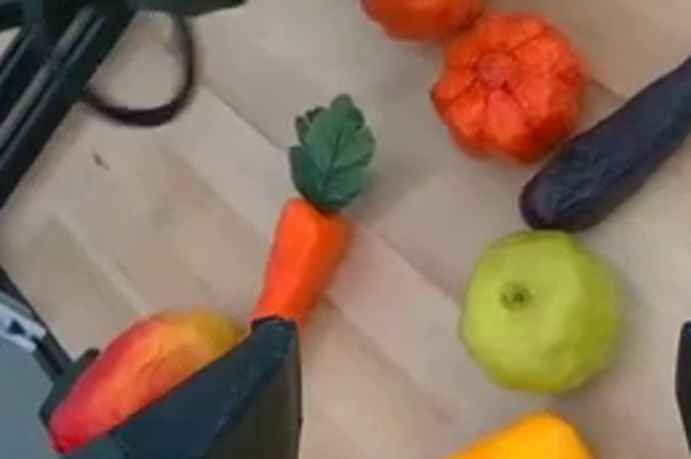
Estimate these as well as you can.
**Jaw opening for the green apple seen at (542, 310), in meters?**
0.069 meters wide.

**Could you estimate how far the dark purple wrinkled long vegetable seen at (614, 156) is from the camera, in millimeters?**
Approximately 416 millimeters.

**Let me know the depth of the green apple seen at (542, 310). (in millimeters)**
About 378 millimeters.

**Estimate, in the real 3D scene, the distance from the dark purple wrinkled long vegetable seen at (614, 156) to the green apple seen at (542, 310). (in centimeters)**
It comes to 8.9 centimeters.

